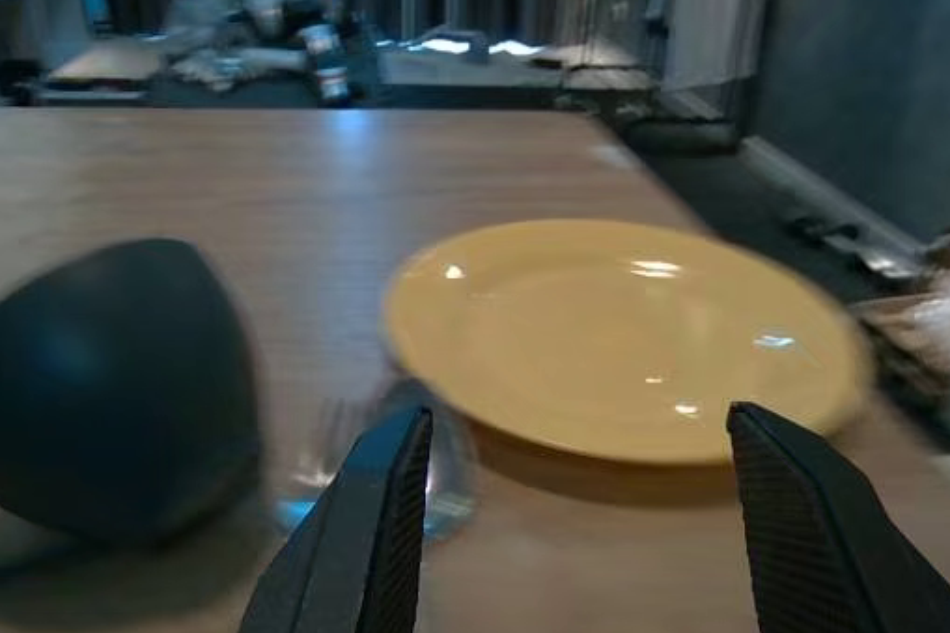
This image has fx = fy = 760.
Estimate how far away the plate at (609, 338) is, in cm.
31.8
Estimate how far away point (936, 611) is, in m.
0.070
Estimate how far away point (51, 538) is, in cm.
22.9
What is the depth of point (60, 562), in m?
0.221
